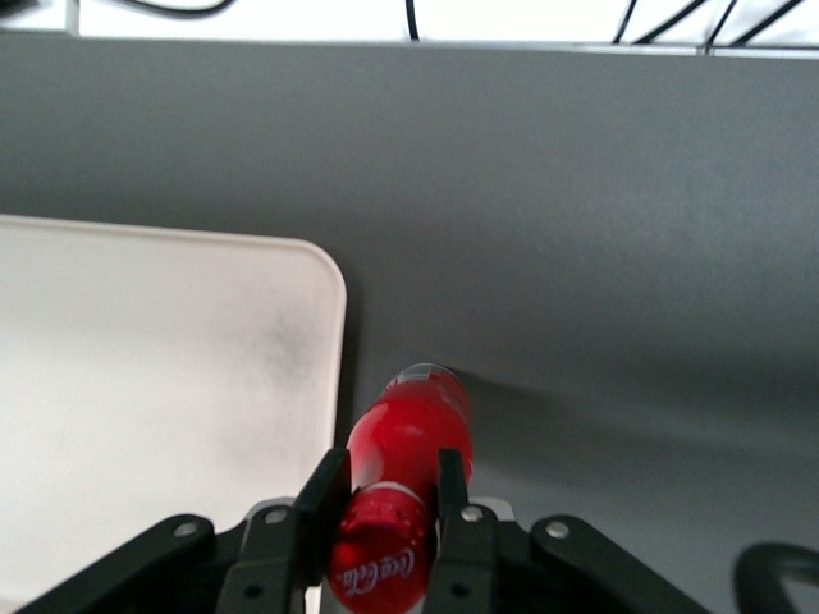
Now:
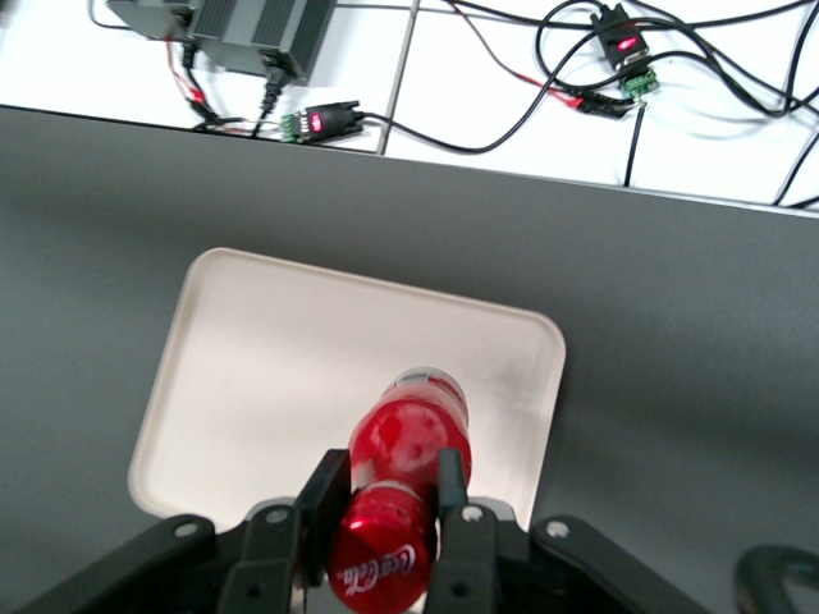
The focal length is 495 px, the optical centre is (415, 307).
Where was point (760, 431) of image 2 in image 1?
[607, 362]
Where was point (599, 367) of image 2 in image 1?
[397, 305]
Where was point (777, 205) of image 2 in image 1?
[619, 42]
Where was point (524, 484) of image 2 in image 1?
hidden
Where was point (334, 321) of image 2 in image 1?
[44, 288]
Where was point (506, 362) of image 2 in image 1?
[276, 314]
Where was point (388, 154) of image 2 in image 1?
[83, 31]
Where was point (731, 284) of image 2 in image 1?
[560, 166]
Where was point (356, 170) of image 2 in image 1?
[36, 62]
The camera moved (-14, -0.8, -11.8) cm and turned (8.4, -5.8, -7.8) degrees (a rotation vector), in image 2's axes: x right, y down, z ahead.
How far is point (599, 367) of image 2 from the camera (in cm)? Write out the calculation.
Same point in image 1: (397, 305)
Lens distortion: small
Without the rotation = (397, 305) rotated by (-8.4, 5.8, 7.8) degrees = (443, 379)
Parallax in x = 443 - 599 = -156 px
Pixels from centre = 443 - 415 = 28 px
Depth = (focal length * move right - pixels from centre * move ahead) / parallax = (495 * (-14) - 28 * (-11.8)) / (-156) = (-6930 - (-330.4)) / (-156) = -6599.6 / (-156) = 42.3 cm
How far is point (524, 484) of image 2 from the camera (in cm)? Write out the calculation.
Same point in image 1: hidden, so can't triangulate
Depth by eye ~ 41.9 cm
